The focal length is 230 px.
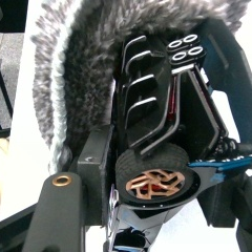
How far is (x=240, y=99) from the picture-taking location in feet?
0.23

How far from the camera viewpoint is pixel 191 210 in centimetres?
17.4

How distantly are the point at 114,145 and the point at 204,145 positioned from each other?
3.5 centimetres

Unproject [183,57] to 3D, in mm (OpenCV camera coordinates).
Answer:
(18, -22, 73)

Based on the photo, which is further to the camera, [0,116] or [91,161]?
[0,116]

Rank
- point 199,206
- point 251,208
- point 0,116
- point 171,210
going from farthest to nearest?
1. point 0,116
2. point 199,206
3. point 171,210
4. point 251,208

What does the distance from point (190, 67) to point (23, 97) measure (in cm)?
22.7

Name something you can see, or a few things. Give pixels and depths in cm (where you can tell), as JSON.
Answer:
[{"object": "toy car", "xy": [168, 105], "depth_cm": 7.3}, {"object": "cloth", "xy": [73, 67]}]

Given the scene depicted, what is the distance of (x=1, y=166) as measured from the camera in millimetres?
314

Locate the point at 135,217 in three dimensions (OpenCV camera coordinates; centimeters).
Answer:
(0.4, 3.6, 9.0)

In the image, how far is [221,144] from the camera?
0.07 m

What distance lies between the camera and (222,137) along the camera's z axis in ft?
0.23

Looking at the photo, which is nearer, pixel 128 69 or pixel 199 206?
pixel 128 69

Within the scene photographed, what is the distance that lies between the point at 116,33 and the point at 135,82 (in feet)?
0.11

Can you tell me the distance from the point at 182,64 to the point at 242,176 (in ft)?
0.14

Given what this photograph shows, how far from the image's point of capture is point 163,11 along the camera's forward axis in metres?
0.08

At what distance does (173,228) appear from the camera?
6.61 inches

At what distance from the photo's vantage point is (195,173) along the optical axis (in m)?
0.07
